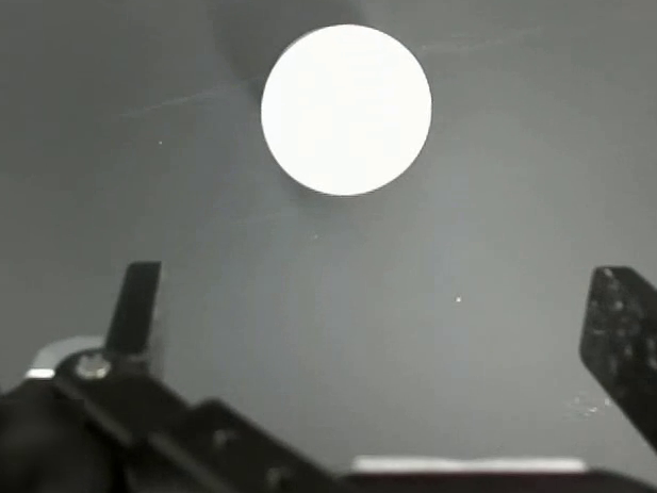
- What's the distance to pixel 528,163 from the camera position (centimetres)?
- It's roughly 34.3 cm from the lens.
- What's the distance to pixel 530,35 from the camera position (centimetres)?
- It's roughly 32.7 cm from the lens.
- What's the distance to pixel 76,117 from the camera position (centimetres)?
- It's roughly 32.7 cm from the lens.
- What's the distance to pixel 560,39 from the camera position (centimetres)?
- It's roughly 32.9 cm from the lens.
